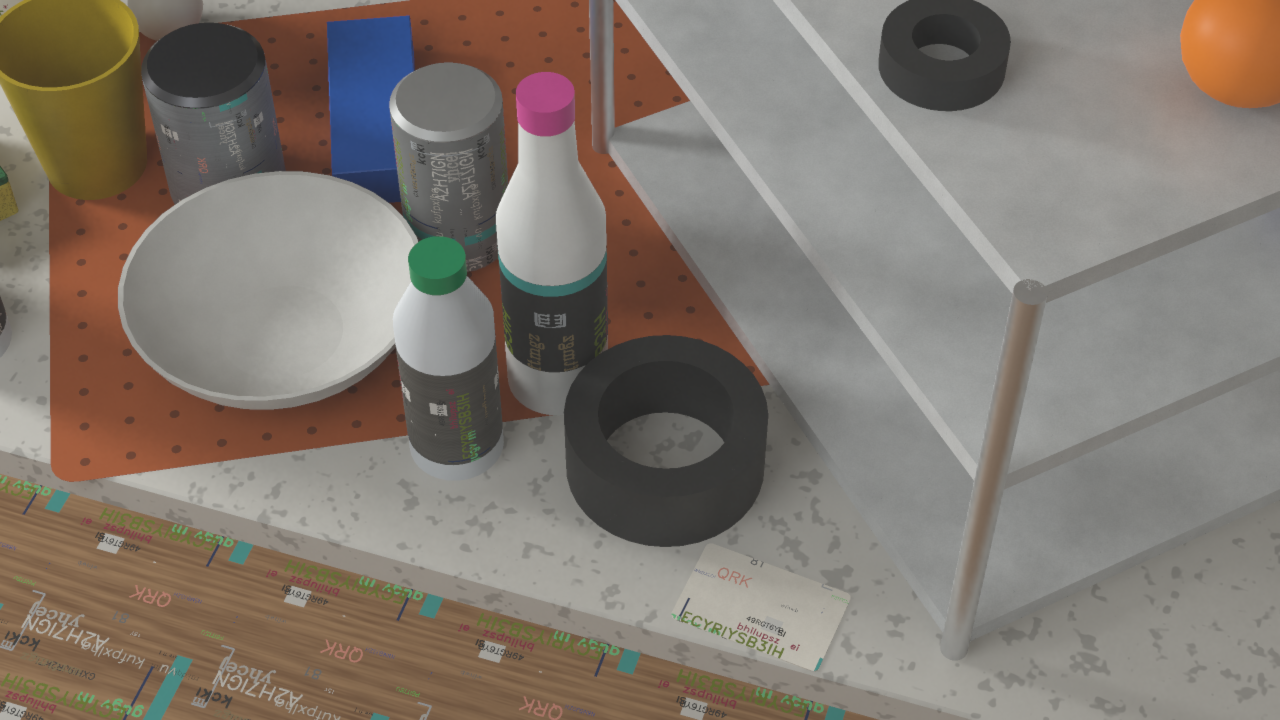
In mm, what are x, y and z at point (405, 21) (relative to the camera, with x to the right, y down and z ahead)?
(-156, -225, 1431)

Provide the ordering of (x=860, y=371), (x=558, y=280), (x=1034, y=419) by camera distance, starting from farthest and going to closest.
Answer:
(x=860, y=371), (x=558, y=280), (x=1034, y=419)

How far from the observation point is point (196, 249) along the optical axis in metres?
1.310

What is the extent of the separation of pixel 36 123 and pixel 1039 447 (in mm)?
645

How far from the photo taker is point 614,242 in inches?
53.06

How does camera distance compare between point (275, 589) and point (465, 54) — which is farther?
point (275, 589)

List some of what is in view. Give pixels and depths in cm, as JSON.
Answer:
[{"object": "can", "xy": [451, 156], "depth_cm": 124.7}]

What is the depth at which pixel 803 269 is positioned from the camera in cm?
131.6

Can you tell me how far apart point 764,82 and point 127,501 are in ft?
1.439

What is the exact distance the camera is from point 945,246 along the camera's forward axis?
1.140 metres

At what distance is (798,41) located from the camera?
4.069 feet

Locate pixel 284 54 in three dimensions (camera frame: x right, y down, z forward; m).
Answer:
(-0.240, -0.207, 1.456)

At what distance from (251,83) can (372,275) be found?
13.5 centimetres

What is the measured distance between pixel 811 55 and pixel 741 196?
14.6 cm

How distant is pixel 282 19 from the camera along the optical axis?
4.850 feet

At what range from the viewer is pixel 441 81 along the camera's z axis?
4.145 feet

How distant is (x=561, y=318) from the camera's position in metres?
1.194

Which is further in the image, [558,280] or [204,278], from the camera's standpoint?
[204,278]
